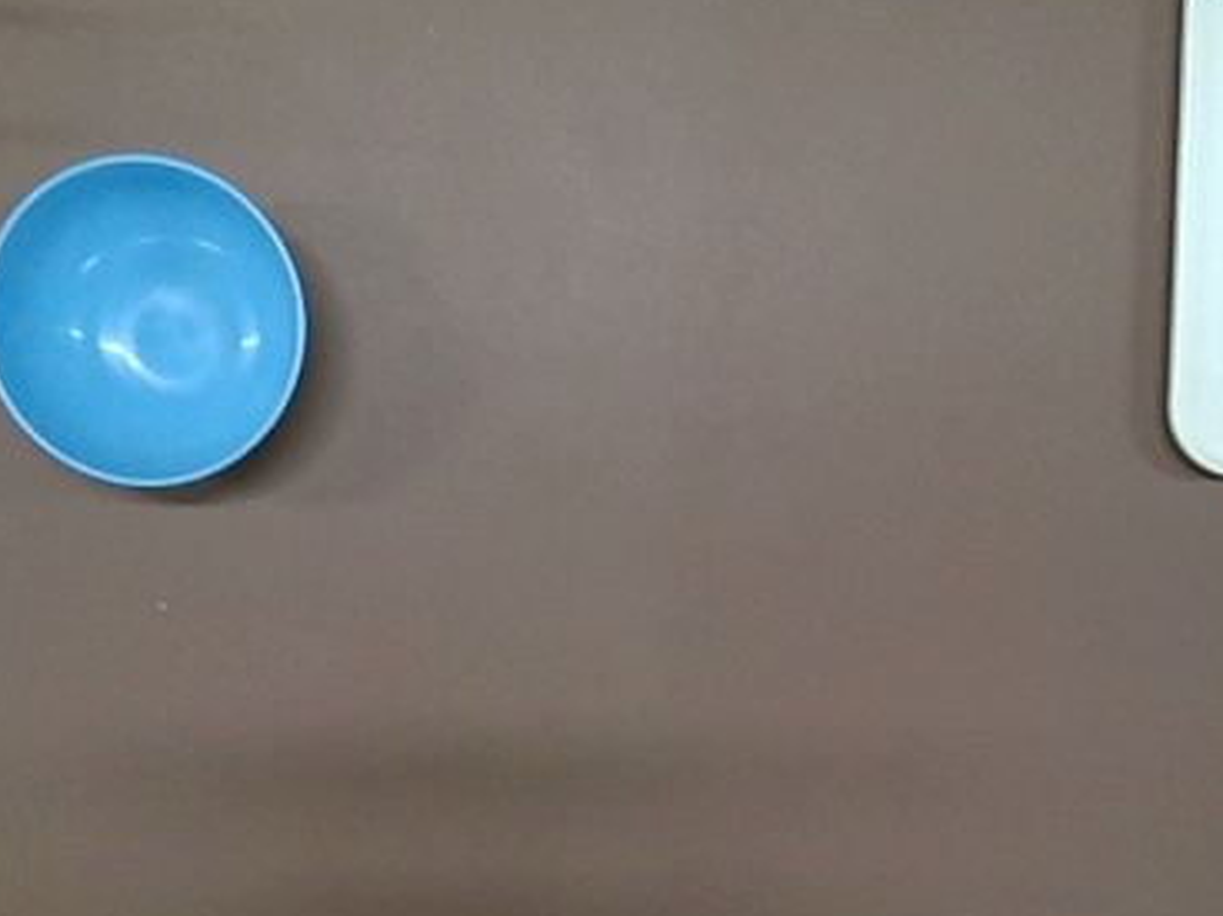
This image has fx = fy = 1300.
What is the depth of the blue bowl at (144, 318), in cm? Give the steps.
True size ≈ 13.6 cm
Edges: (144, 154), (144, 487)
Size in pixels = 487 − 154 = 333 px
Distance = focal length × true size ÷ size in pixels = 1300 × 13.6 ÷ 333 = 53.1 cm
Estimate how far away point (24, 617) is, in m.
0.599
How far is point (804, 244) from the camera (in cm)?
58.4
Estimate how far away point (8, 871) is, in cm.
61.6
